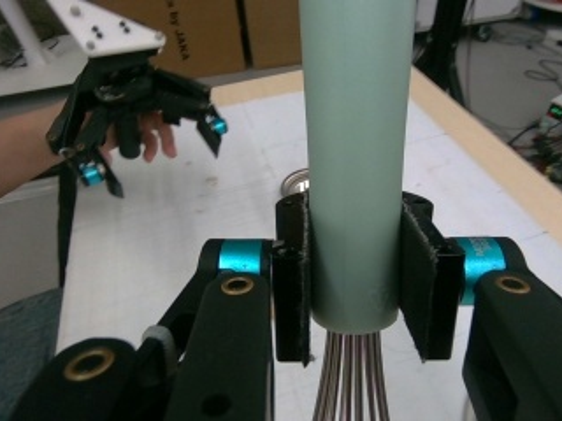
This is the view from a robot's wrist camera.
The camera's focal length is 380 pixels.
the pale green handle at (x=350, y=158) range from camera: 8.2 cm
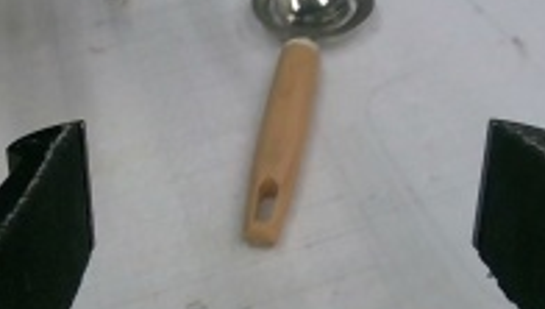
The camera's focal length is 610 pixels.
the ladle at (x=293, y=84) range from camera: 31.5 cm
